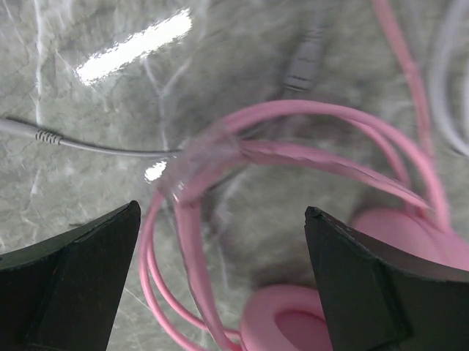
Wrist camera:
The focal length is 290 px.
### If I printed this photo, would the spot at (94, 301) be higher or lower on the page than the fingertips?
Lower.

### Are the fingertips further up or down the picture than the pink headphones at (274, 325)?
Up.

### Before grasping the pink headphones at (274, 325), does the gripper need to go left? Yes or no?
No.

